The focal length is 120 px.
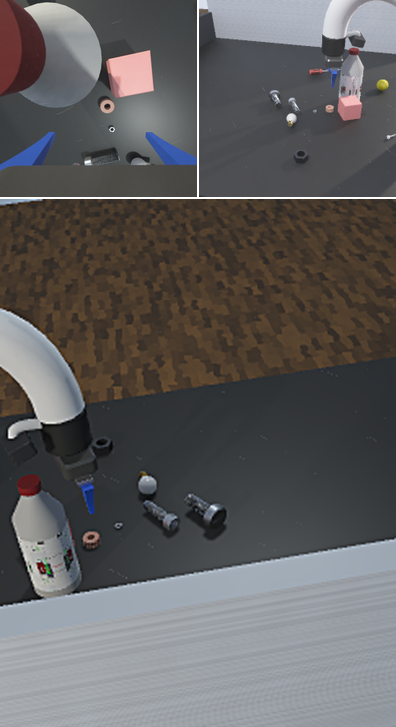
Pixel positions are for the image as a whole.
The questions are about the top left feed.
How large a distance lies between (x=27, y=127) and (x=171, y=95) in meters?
0.285

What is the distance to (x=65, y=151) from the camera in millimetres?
248

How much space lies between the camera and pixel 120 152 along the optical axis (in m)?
0.249

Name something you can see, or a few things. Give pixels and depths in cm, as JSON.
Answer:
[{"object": "bottle", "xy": [20, 52], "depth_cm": 2.7}, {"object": "bolt", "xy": [101, 159], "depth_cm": 23.2}, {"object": "nut", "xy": [111, 130], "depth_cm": 23.5}, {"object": "gear", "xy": [108, 108], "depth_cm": 21.7}, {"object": "block", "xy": [130, 74], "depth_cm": 15.9}]

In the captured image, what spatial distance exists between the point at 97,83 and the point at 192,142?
0.222 metres

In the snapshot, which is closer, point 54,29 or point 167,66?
point 54,29

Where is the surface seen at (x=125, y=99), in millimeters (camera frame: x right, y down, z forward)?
(50, 1, 222)

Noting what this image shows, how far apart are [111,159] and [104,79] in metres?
0.155

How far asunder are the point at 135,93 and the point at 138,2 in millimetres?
145

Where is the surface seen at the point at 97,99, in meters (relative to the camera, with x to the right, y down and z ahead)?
(-0.003, 0.001, 0.222)

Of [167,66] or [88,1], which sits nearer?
[88,1]

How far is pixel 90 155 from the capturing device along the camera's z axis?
250 millimetres

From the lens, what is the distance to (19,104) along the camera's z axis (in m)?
0.224

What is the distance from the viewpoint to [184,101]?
22.3 cm

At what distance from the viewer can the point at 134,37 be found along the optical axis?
19.8 centimetres

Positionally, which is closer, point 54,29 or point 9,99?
point 54,29

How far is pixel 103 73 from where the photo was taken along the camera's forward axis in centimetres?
21.1

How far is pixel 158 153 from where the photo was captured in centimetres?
10.0
